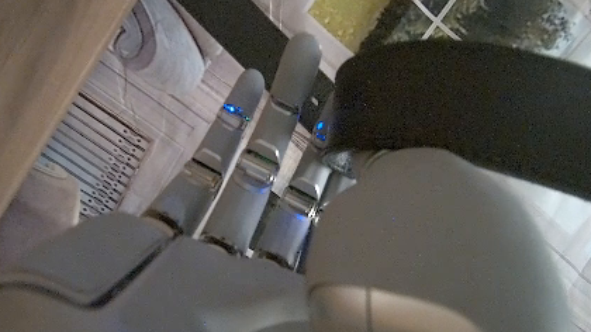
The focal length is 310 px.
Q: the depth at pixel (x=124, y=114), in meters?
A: 0.384 meters
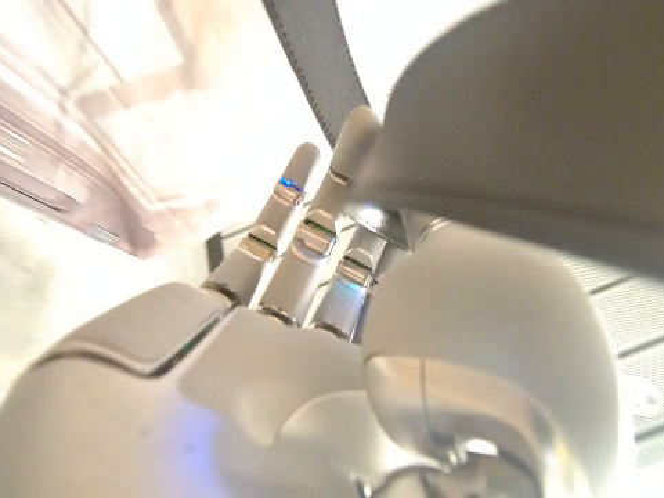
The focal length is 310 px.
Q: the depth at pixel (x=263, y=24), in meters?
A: 0.344 meters
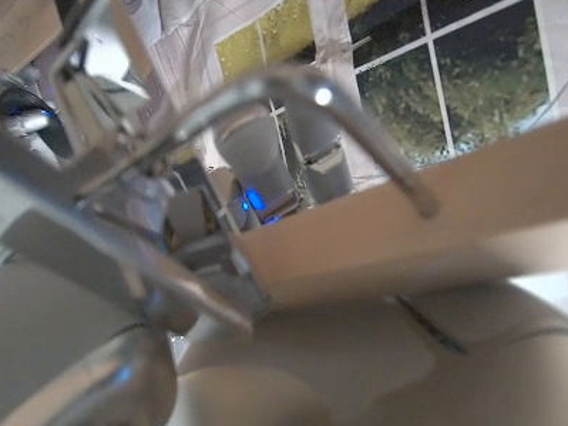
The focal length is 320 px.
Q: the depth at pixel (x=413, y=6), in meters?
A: 0.345 meters
